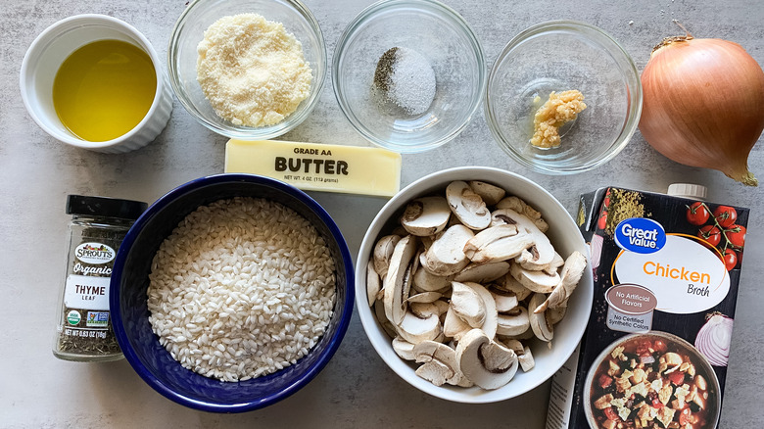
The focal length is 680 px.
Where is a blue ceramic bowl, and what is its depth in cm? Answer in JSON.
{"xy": [138, 309], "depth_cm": 45.7}
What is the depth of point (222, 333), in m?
0.444
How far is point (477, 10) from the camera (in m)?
0.507
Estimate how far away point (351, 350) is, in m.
0.498
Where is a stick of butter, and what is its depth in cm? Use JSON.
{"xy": [317, 165], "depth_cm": 47.0}
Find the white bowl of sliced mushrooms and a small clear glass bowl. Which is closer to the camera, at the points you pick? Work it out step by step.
White bowl of sliced mushrooms: at (473, 284), depth ≈ 43.0 cm
Small clear glass bowl: at (559, 73), depth ≈ 49.7 cm
Depths: 43.0 < 49.7
Closer: white bowl of sliced mushrooms
